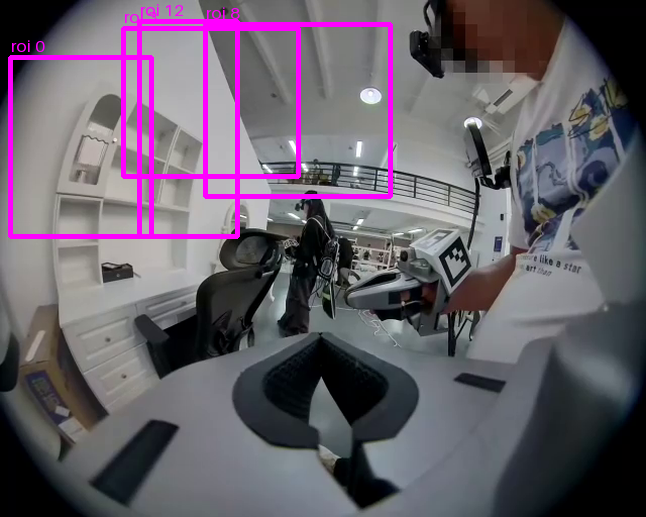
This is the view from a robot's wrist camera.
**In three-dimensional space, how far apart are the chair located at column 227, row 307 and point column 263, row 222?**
around 2.48 m

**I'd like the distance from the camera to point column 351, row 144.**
around 5.36 m

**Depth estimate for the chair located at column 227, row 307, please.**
around 0.55 m

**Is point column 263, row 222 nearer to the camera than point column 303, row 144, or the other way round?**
point column 263, row 222

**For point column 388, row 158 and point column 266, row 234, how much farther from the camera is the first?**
around 4.89 m

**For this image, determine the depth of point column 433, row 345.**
around 1.55 m

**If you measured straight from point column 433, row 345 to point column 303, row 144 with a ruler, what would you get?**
around 7.50 m

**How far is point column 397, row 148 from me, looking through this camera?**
around 4.32 m

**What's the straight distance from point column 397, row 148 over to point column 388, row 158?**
around 1.17 m

